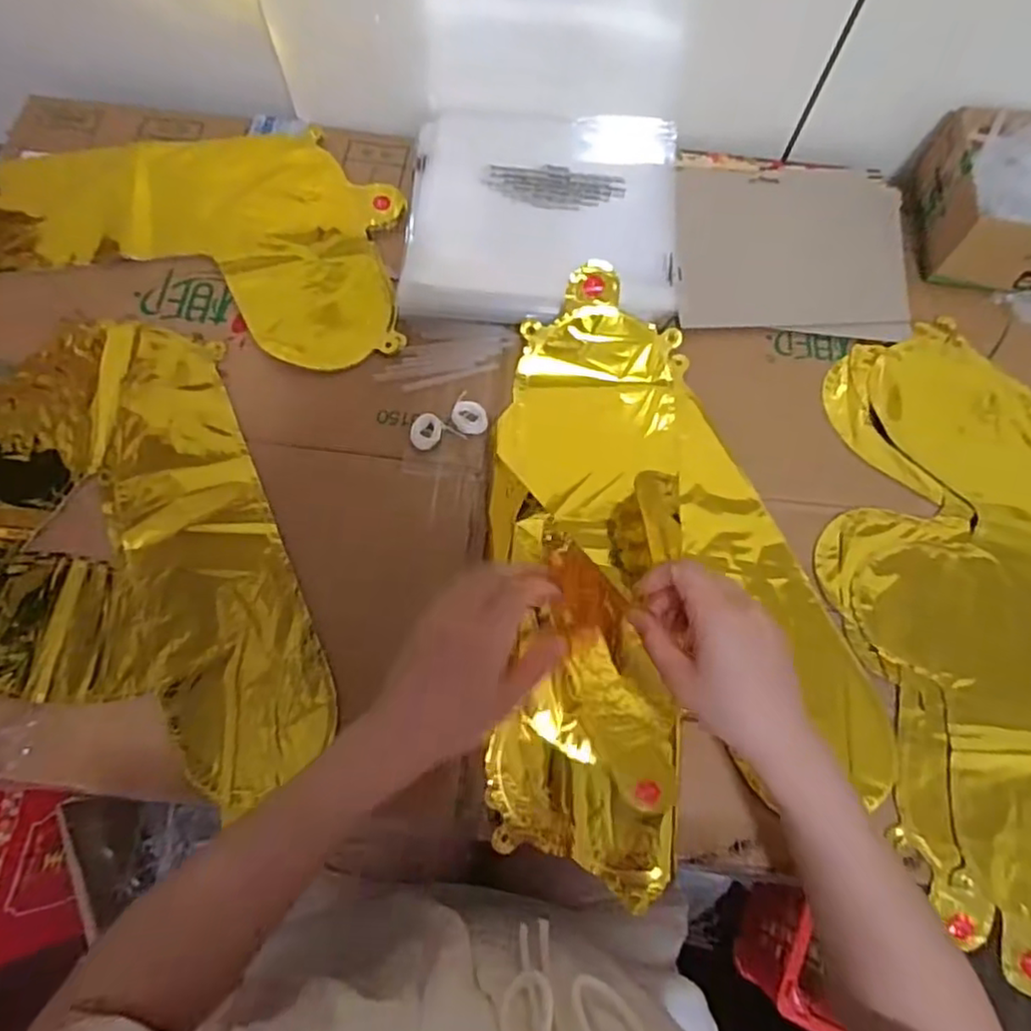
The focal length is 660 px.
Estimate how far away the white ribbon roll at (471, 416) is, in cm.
50.7
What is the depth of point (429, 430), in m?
0.50
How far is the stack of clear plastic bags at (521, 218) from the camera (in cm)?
56.2
